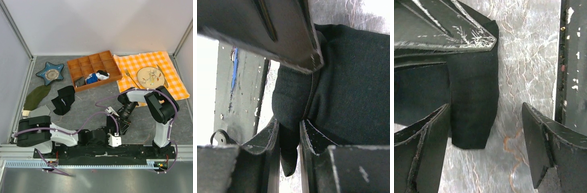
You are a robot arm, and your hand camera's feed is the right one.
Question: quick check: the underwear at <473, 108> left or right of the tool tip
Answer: left

